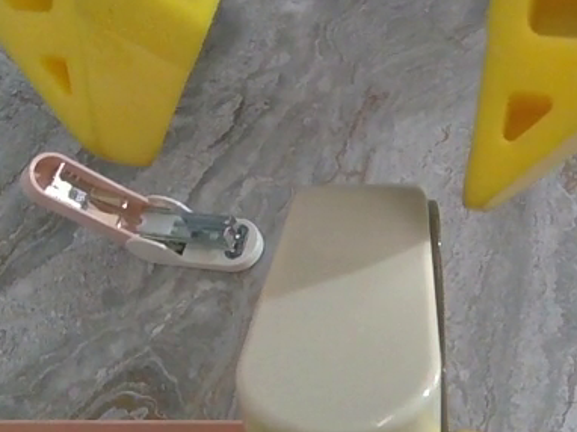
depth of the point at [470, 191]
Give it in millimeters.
75 mm.
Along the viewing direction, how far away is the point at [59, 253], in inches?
13.4 in.
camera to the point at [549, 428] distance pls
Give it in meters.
0.224 m.
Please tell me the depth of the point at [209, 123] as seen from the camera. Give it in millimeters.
361 mm.
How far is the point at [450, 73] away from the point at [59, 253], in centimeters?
24.0 cm.
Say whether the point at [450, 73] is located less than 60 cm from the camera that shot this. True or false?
True.
